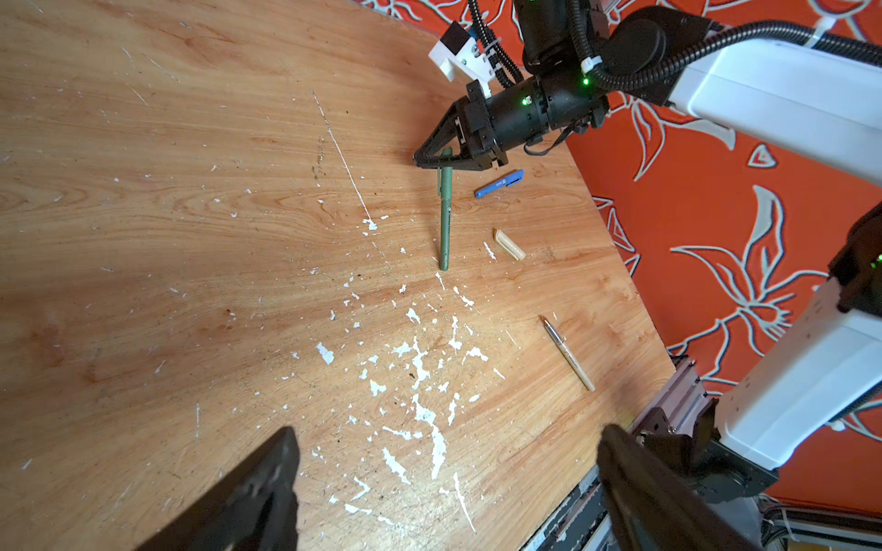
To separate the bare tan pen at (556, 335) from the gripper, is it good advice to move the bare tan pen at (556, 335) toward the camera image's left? no
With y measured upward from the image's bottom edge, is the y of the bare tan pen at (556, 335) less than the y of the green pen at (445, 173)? yes
